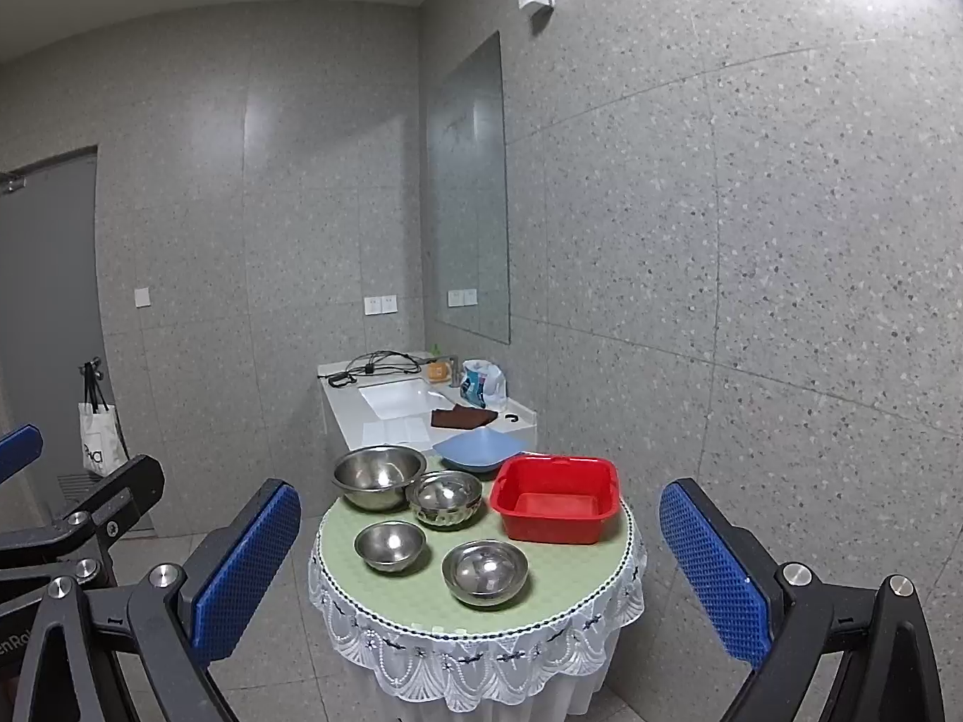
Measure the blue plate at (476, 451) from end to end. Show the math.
Real size ≈ 16.4 cm
Edges: (450, 462), (513, 437)
Size in pixels = √((513 − 450)² + (462 − 437)²) = 68 px
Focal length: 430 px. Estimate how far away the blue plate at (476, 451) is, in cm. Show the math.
Distance = focal length × real size ÷ size in pixels = 430 × 16.4 ÷ 68 = 103.7 cm
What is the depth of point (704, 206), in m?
0.725
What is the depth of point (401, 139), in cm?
210.7
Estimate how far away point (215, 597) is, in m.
0.067
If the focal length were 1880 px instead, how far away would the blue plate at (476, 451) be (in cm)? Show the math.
Distance = focal length × real size ÷ size in pixels = 1880 × 16.4 ÷ 68 = 453.4 cm
